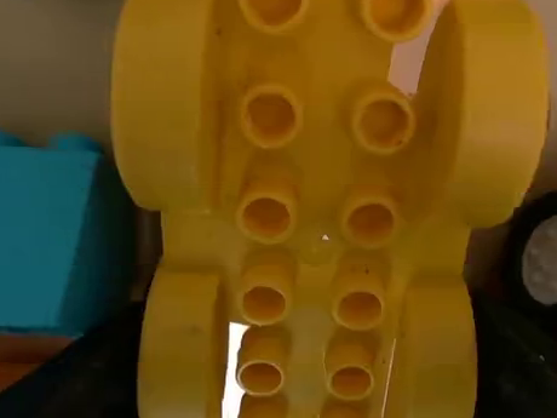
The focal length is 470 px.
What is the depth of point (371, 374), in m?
0.081
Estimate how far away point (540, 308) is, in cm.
8.8
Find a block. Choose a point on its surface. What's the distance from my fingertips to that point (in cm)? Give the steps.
Where the fingertips would meet: pixel (313, 325), depth: about 9.5 cm
Block: pixel (3, 235), depth: about 7.7 cm
Ahead = object depth - fingertip depth = 7.7 - 9.5 = -1.8 cm
Right of the fingertips: about -5.1 cm
Down from the fingertips: about -2.1 cm
Distance = sqrt(ahead^2 + right^2 + down^2) = sqrt((-1.8)^2 + (-5.1)^2 + (-2.1)^2) = 5.8 cm
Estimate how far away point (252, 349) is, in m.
0.081
